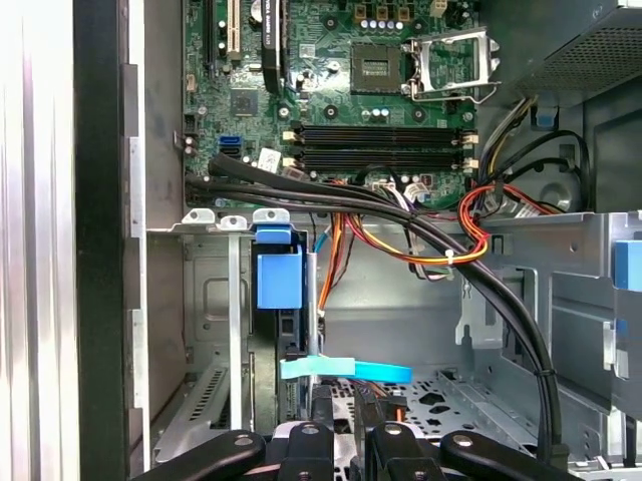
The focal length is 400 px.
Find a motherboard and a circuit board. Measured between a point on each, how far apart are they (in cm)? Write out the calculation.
Motherboard: at (297, 92), depth ≈ 32.8 cm
Circuit board: at (228, 100), depth ≈ 32.5 cm
Offset across the image ≈ 5.7 cm
Depth offset = 32.8 - 32.5 = 0.3 cm
Straight-line distance = √(offset across the image² + depth offset²) = √(5.7² + 0.3²) = 5.7 cm
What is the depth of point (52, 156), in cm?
33.2
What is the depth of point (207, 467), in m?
0.092
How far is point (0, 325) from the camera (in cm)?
33.1
